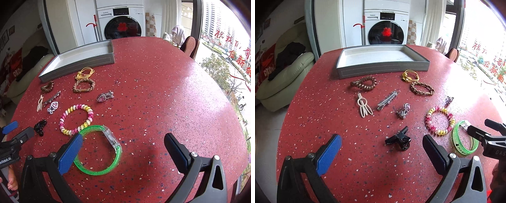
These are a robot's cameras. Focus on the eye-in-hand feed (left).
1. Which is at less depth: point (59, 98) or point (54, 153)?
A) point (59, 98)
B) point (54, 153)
B
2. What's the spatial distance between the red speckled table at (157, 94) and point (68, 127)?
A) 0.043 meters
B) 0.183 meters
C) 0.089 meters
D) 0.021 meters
B
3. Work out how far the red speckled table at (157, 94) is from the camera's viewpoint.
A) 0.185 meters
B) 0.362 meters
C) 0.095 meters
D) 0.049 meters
A
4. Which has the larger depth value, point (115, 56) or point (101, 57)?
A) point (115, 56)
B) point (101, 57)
A
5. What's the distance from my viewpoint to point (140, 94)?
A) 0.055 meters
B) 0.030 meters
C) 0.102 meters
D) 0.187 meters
D
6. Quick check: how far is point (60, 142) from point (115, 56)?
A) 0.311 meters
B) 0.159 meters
A
